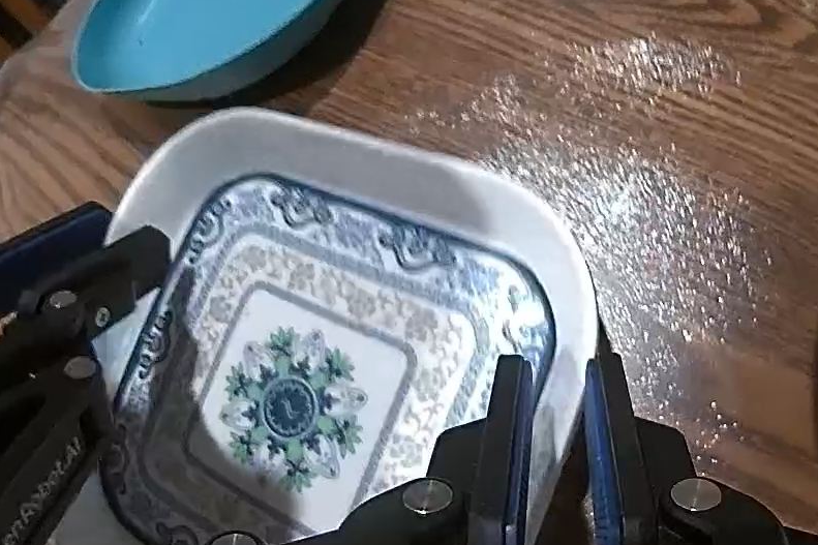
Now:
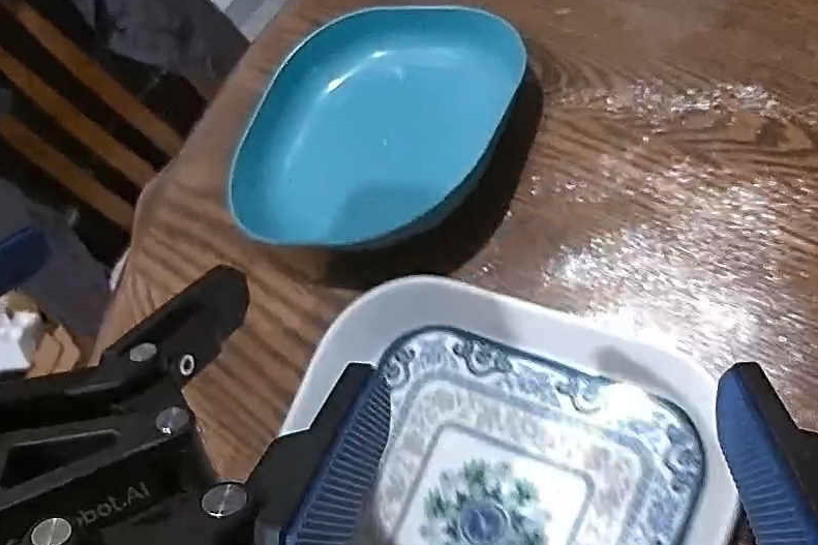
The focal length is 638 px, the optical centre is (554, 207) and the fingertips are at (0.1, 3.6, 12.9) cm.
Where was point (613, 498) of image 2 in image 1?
[439, 378]
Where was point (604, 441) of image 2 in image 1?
[431, 304]
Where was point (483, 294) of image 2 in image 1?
[305, 127]
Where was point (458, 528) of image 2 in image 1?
[260, 412]
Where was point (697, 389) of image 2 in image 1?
[548, 243]
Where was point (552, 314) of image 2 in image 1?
[379, 149]
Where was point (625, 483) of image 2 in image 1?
[453, 358]
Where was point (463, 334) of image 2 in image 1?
[282, 181]
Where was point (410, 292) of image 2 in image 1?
[227, 129]
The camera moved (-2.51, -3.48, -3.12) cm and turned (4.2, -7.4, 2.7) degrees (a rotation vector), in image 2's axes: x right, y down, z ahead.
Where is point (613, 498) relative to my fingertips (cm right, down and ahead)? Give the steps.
In image 1: (439, 378)
Lens distortion: too large to triangulate
Depth by eye ≈ 18.5 cm
Right of the camera ≈ 1.9 cm
Down from the camera ≈ 9.2 cm
From the fingertips = (right, down, depth) − fingertips = (1.9, 9.2, 18.5) − (0.1, 3.6, 12.9) = (1.8, 5.6, 5.6) cm
If I closed now, would that point be between the fingertips? no
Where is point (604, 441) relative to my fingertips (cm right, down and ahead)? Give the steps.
In image 1: (431, 304)
Lens distortion: small
Without the rotation = (431, 304) rotated by (-4.2, 7.4, -2.7) degrees = (519, 354)
Disparity in y = 354 − 441 = -87 px
Pixels from centre = 354 − 207 = 147 px
Depth = (focal length × move down − pixels from centre × move ahead) / disparity = (638 × (-3.48) − 147 × (-3.12)) / (-87) = (-2220.24 − (-458.64)) / (-87) = -1761.6 / (-87) = 20.2 cm
Right of the camera ≈ 1.7 cm
Down from the camera ≈ 7.8 cm
From the fingertips = (right, down, depth) − fingertips = (1.7, 7.8, 20.2) − (0.1, 3.6, 12.9) = (1.6, 4.2, 7.3) cm
If I closed now, would that point be between the fingertips? no
